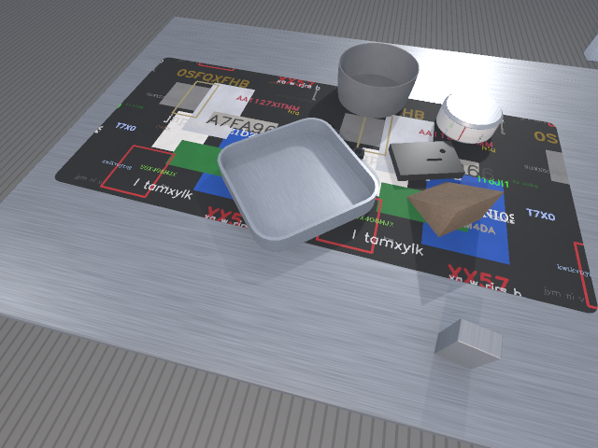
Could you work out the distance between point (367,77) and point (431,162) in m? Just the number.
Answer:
0.216
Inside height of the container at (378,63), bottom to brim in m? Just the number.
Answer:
0.051
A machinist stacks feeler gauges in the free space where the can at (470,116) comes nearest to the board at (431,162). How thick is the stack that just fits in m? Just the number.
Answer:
0.015
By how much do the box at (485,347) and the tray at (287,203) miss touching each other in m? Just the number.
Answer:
0.157
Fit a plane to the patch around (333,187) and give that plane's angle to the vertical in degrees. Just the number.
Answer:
90
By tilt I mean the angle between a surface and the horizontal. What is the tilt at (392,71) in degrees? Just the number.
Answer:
84
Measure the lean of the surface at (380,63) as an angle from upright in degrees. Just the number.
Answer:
5
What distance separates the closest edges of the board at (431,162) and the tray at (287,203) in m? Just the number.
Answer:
0.042
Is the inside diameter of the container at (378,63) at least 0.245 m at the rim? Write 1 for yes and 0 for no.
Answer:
0
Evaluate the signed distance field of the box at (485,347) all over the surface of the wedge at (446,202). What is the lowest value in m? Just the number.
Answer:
0.117
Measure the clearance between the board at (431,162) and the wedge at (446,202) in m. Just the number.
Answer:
0.005
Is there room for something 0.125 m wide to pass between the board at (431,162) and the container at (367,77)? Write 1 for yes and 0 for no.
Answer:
0
